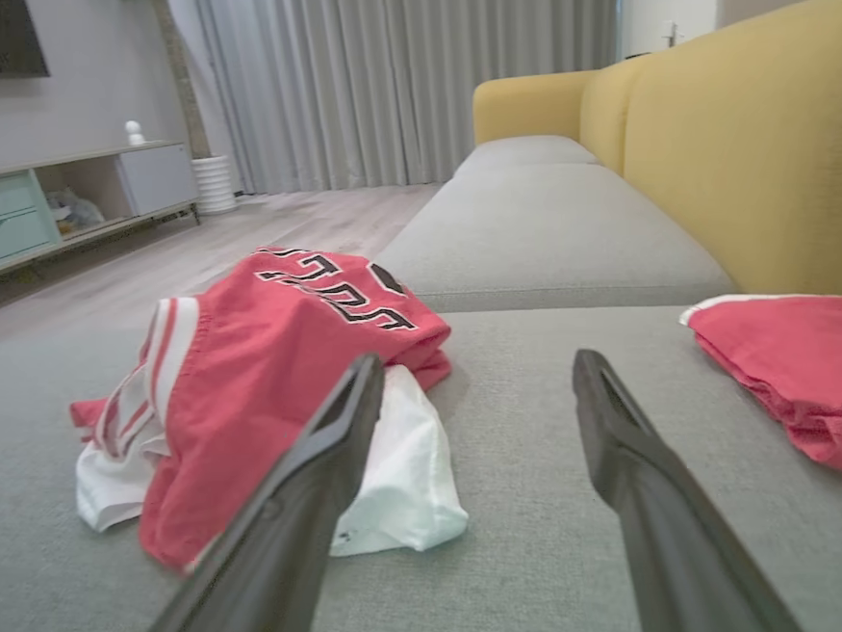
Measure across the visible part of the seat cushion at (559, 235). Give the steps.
Actual size ≈ 49.1 cm
Opposite edges: (394, 241), (684, 232)
Size in pixels = √((684 - 394)² + (241 - 232)²) = 290 px
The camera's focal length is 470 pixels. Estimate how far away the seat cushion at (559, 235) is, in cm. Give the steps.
Distance = focal length · actual size / size in pixels = 470 · 49.1 / 290 = 79.6 cm
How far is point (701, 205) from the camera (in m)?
0.82
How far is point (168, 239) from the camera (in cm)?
265.1
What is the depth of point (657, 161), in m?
1.12
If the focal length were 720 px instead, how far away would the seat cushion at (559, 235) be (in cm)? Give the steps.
Distance = focal length · actual size / size in pixels = 720 · 49.1 / 290 = 121.9 cm
